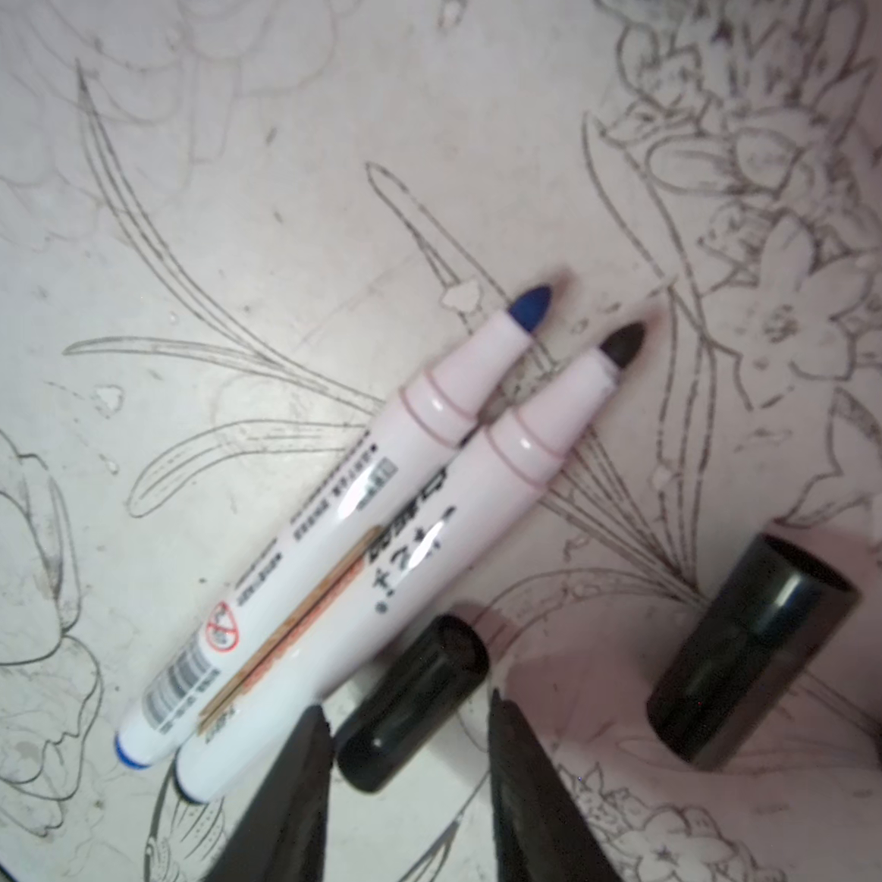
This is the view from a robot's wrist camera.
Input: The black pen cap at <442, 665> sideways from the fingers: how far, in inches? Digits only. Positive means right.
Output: +0.2
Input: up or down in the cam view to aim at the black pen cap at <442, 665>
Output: up
